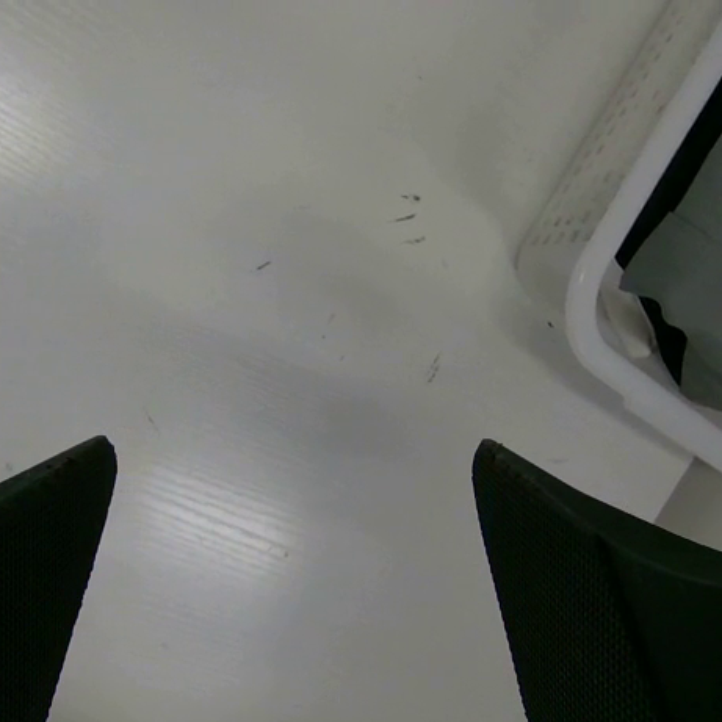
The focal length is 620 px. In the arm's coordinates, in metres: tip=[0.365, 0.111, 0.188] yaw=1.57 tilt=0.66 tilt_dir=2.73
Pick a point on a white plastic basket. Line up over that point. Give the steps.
White plastic basket: pixel (669, 54)
Where the gripper would land: (203, 320)
Offset right in the image ≈ 0.219 m
Offset up in the image ≈ 0.128 m
Image right, in the arm's axes = (cos(yaw), sin(yaw)) = (cos(1.57), sin(1.57)) = (0.001, 1.000)
Image up, in the arm's axes = (-sin(yaw), cos(yaw)) = (-1.000, 0.001)
Move = offset right * image right + offset up * image up = 0.219 * (0.001, 1.000) + 0.128 * (-1.000, 0.001) = (-0.128, 0.219) m
Target = tip + move = (0.365, 0.111) + (-0.128, 0.219) = (0.237, 0.330) m
Distance to move = sqrt((-0.128)^2 + 0.219^2) = 0.254 m
Lined up already (within 0.02 m)? 0.254 >= 0.02, so no
